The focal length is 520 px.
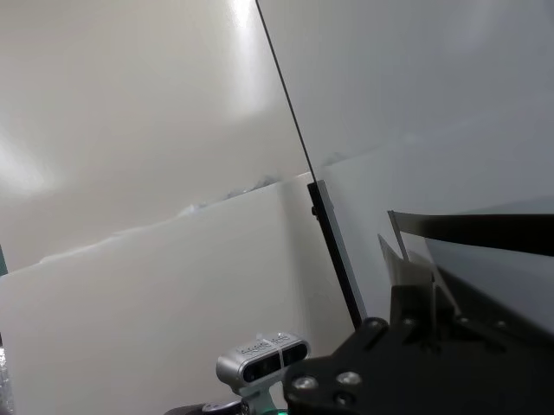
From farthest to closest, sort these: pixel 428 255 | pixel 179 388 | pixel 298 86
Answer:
1. pixel 179 388
2. pixel 298 86
3. pixel 428 255

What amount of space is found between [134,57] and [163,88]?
115 millimetres

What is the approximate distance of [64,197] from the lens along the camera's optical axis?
4.294 ft

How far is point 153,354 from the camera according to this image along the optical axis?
1.09 m

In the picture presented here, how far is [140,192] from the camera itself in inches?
50.76

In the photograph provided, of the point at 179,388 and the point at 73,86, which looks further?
the point at 73,86

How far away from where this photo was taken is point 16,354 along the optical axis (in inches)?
43.74

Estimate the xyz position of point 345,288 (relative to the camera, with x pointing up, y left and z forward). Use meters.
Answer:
(-0.131, -0.109, 0.929)

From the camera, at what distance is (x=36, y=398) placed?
1.09 metres

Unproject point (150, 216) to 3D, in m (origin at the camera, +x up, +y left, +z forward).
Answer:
(-0.005, 0.327, 1.276)

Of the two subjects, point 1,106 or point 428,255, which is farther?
point 1,106

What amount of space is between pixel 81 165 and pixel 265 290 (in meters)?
0.59

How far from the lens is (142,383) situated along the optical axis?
1081 mm

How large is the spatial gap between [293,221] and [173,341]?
1.154 ft

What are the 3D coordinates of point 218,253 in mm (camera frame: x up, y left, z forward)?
(-83, 140, 1112)

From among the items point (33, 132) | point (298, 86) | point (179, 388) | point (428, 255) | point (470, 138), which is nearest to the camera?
point (470, 138)

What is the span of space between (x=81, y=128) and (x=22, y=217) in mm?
265

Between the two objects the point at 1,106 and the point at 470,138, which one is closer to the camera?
the point at 470,138

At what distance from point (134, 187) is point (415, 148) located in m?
1.07

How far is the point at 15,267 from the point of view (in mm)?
1298

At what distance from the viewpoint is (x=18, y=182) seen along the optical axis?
1.33 metres

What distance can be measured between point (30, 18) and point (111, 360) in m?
0.93

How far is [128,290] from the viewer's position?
1118 millimetres
